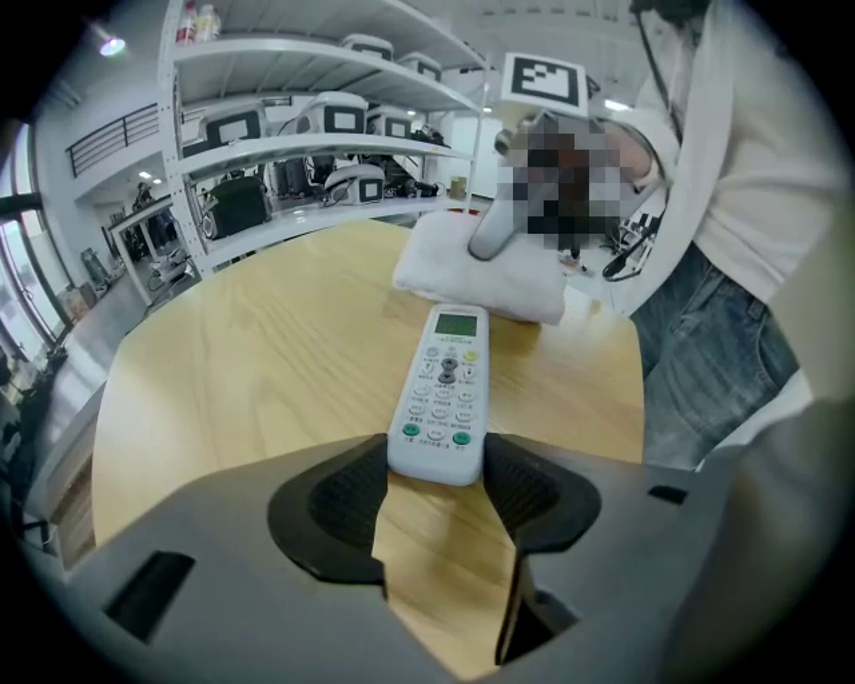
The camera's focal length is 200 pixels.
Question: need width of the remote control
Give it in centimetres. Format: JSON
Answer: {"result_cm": 4.6}

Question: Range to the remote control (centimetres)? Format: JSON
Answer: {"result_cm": 10.7}

